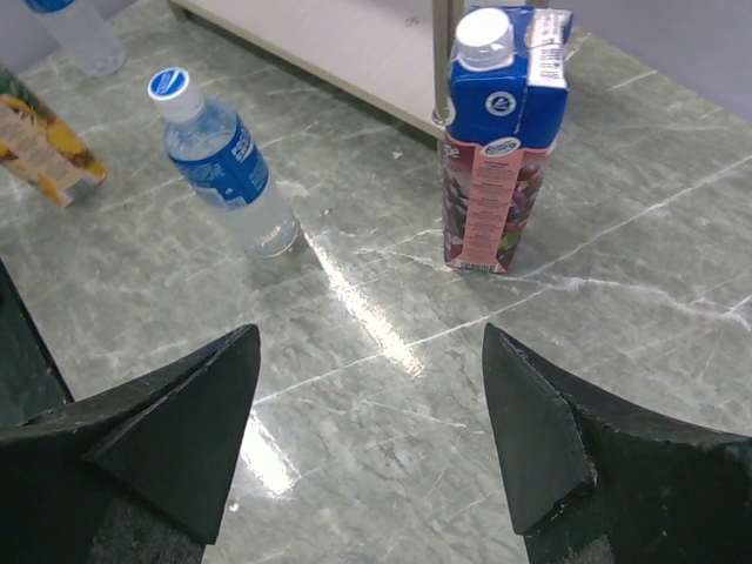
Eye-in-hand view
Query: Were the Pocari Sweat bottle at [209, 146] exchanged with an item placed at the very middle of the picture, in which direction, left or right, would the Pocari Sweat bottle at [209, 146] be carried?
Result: right
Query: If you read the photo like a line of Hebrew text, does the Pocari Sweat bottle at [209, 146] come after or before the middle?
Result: after
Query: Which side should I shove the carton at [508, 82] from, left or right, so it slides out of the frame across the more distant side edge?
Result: right
